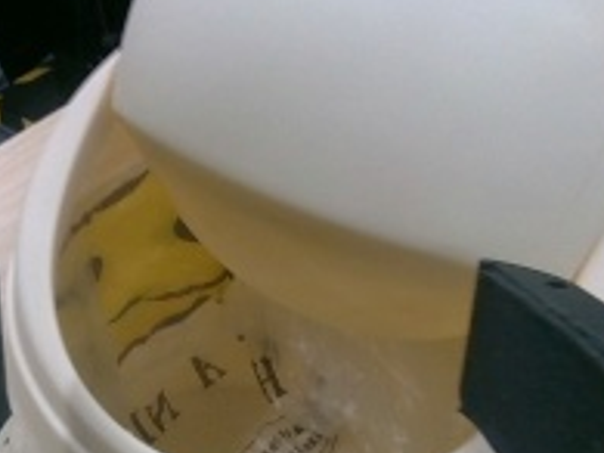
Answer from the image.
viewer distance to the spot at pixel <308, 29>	0.12m
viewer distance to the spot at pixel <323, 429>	0.28m
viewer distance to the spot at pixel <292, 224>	0.13m
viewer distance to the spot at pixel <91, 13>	1.20m
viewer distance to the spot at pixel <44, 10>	1.23m
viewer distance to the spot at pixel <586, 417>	0.08m
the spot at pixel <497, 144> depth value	0.12m
